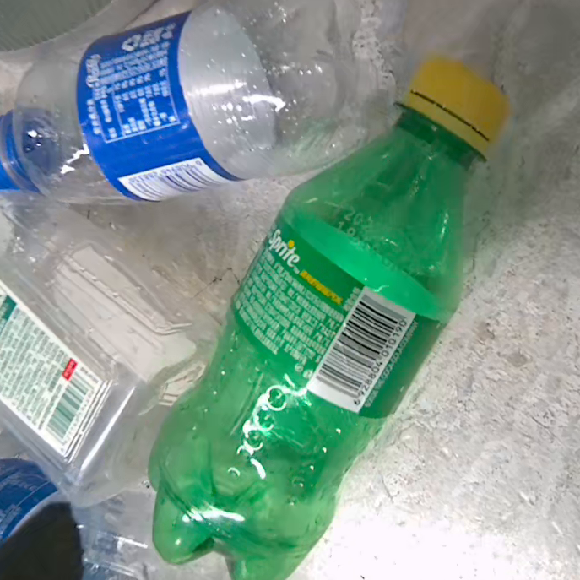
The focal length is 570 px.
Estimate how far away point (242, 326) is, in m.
0.16
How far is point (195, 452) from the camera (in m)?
0.17
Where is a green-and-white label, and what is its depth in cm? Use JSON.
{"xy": [9, 349], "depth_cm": 18.2}
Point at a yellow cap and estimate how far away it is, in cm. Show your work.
Location: (454, 95)
Opposite edges: (416, 73), (502, 127)
Size in pixels = √((502 - 416)² + (127 - 73)²) = 102 px
Real size ≈ 2.9 cm
Distance = focal length × real size / size in pixels = 570 × 2.9 / 102 = 16.2 cm
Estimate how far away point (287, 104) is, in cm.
16.8
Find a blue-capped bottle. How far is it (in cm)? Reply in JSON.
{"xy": [235, 92], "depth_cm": 16.5}
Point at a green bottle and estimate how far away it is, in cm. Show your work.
Location: (353, 282)
Opposite edges: (207, 552), (471, 70)
Size in pixels = √((471 - 207)² + (552 - 70)²) = 550 px
Real size ≈ 15.2 cm
Distance = focal length × real size / size in pixels = 570 × 15.2 / 550 = 15.8 cm
